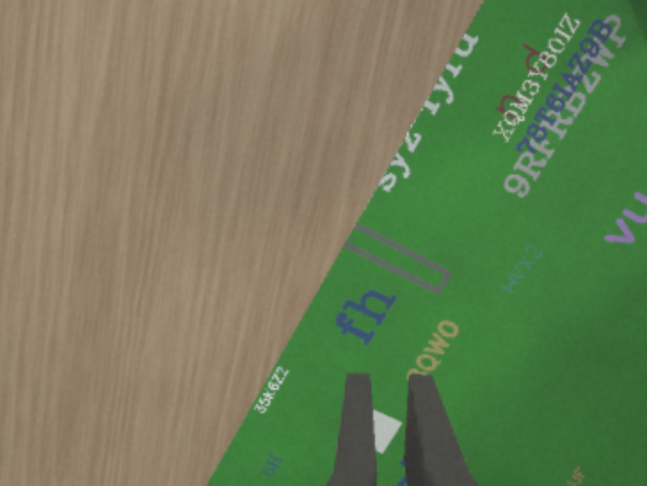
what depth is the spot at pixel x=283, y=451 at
About 29.3 cm
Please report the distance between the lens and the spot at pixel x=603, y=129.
About 25.0 cm
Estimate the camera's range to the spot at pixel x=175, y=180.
About 25.4 cm
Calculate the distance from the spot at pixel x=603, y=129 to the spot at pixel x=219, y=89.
About 15.5 cm
